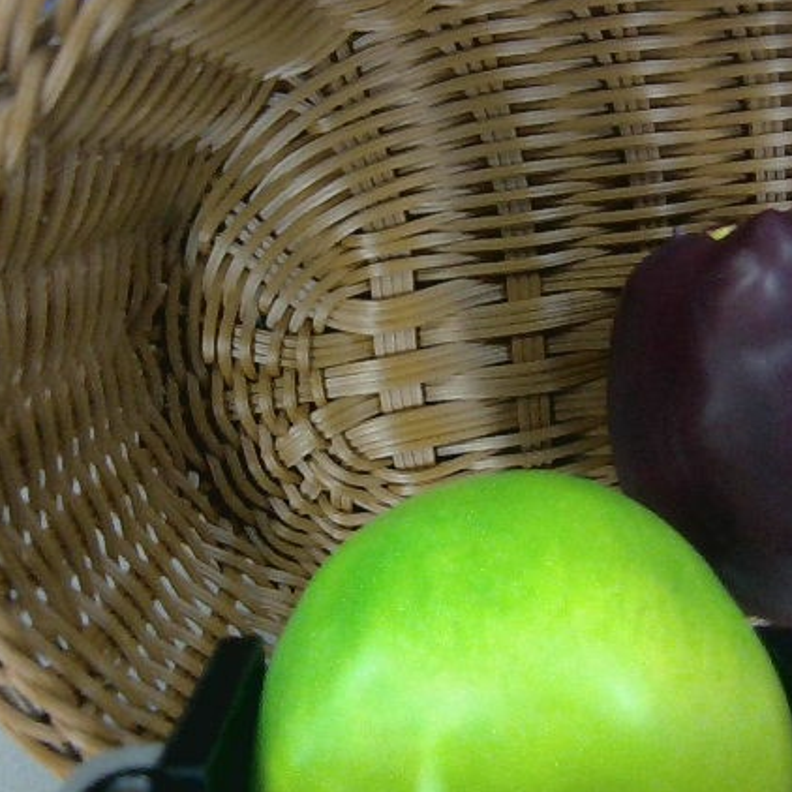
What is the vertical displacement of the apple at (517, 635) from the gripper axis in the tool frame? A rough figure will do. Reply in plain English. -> Viewed through the wrist-mounted camera, the apple at (517, 635) is displaced vertically from the gripper's boresight by 2 centimeters up.
